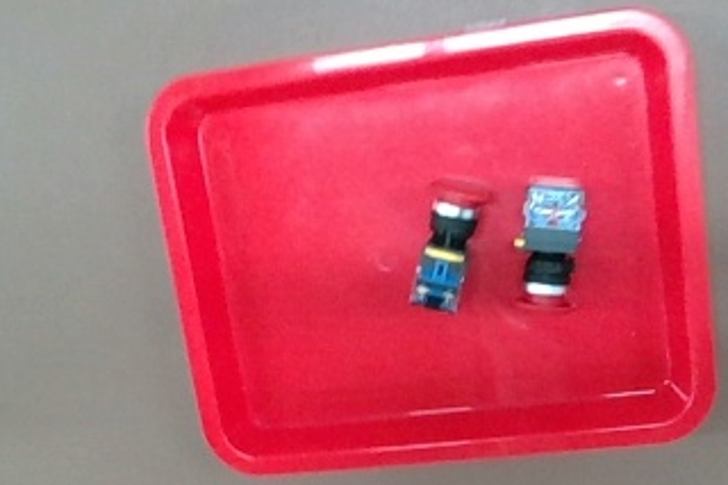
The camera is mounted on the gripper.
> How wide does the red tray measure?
My estimate is 0.329 m.
